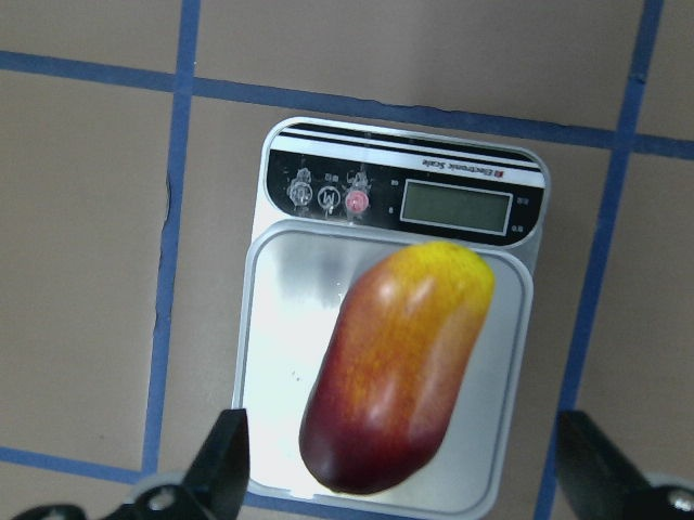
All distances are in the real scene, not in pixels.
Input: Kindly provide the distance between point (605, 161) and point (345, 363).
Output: approximately 0.181 m
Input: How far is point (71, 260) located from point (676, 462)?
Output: approximately 0.372 m
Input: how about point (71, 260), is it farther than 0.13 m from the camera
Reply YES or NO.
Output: YES
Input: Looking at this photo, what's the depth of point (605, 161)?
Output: approximately 0.274 m
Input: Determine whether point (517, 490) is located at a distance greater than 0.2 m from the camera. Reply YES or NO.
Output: YES
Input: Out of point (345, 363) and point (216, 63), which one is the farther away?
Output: point (216, 63)
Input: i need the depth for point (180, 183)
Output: approximately 0.285 m
